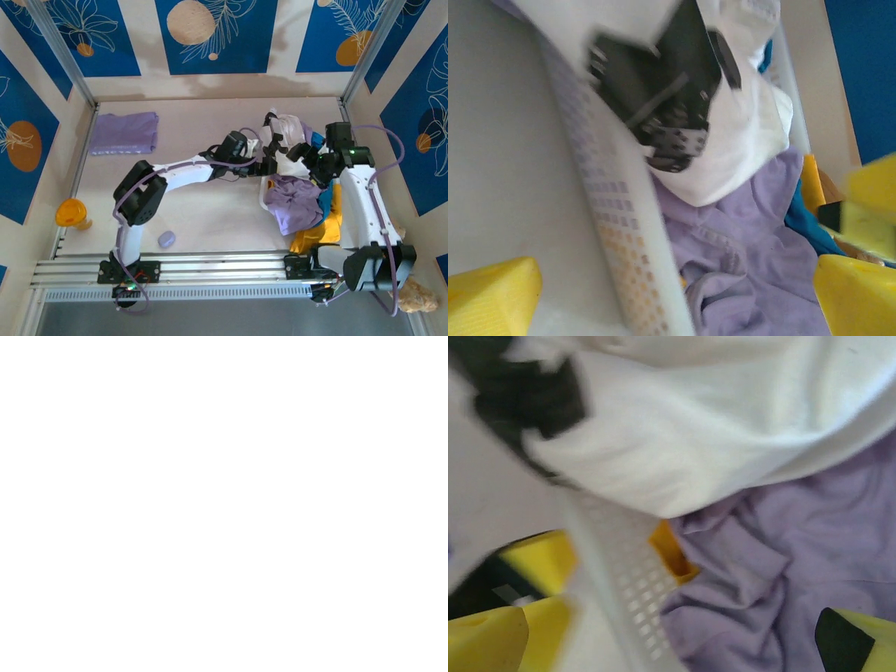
Along the tool axis, the white t-shirt at [730, 426] sits beyond the tool tip by 6.0 cm.
Along where the gripper points, the separation between its tips and the crumpled lavender t-shirt at [790, 563] is 7.6 cm.
Relative to the gripper, the crumpled lavender t-shirt at [790, 563] is on the right.
To reach the white t-shirt at [730, 426], the hand has to go right.
In the eye-in-hand camera, the up/down gap between the gripper's aim and the white t-shirt at [730, 426] is 5.0 cm up.
